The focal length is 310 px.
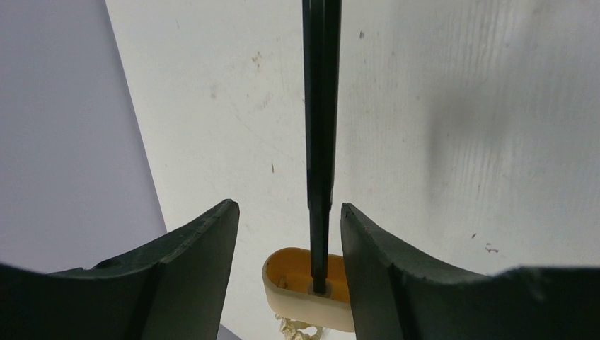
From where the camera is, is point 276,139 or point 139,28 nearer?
point 276,139

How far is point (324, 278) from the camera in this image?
6.17 inches

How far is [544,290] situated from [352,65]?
0.256m

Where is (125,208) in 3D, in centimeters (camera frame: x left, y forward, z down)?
(34.0, 59.9, 6.8)

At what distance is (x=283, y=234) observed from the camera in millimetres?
407

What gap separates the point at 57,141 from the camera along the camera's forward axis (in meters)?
0.495

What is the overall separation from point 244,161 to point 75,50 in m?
0.356

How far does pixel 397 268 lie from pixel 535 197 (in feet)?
0.647

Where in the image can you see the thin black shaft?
(322, 127)

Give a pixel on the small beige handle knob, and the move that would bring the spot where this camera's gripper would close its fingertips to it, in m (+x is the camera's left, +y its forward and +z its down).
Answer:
[301,294], offset (-0.007, 0.008, 0.045)

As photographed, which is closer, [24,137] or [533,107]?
[533,107]

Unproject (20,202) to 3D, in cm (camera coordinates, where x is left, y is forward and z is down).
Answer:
(43.3, 47.1, 4.5)

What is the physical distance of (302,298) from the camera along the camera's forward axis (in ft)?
0.508

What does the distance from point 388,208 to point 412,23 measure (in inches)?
6.22

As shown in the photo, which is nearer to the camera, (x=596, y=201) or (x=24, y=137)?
(x=596, y=201)

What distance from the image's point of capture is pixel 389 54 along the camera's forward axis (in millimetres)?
240

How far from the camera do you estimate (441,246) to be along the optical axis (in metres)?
0.268

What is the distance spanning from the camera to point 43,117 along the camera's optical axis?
477mm

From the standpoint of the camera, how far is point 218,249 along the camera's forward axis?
11.6 cm
